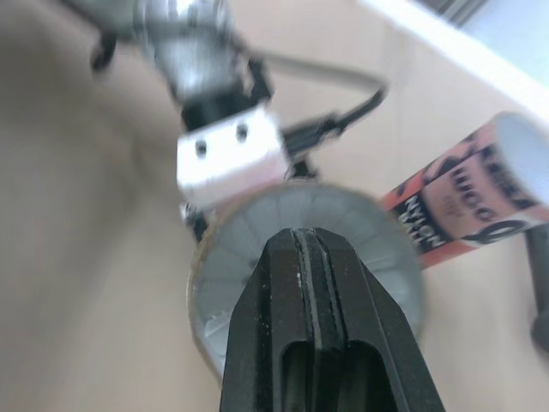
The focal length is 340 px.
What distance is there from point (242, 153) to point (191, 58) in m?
0.081

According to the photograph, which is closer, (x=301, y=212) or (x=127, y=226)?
(x=301, y=212)

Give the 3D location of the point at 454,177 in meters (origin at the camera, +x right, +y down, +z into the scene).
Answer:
(0.108, -0.017, 0.201)

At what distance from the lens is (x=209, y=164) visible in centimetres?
15.4

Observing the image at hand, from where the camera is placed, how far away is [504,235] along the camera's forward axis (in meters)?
0.207

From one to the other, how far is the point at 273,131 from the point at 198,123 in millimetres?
59

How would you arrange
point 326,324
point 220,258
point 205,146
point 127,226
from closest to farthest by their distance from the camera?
point 326,324, point 220,258, point 205,146, point 127,226

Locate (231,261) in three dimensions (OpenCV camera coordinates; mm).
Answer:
(-14, 17, 101)

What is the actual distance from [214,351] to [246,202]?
0.155 ft

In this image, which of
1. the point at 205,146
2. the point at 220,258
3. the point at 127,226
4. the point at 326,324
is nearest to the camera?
the point at 326,324

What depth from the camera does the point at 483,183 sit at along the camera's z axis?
7.29 inches

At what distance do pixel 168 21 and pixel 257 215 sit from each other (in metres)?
0.151

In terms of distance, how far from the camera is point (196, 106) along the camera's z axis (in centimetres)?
19.6

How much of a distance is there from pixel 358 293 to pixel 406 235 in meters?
0.056

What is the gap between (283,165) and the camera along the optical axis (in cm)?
15.8

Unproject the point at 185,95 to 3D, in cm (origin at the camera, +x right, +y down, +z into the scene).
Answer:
(-5.3, -6.5, 19.5)

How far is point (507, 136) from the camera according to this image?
7.76 inches

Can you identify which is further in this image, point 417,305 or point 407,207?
point 407,207

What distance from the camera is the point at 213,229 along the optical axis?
0.100 m

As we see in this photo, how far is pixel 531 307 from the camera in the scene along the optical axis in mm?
371

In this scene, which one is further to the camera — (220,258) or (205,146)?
(205,146)

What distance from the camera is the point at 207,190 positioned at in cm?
15.2

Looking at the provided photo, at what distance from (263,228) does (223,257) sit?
0.015m
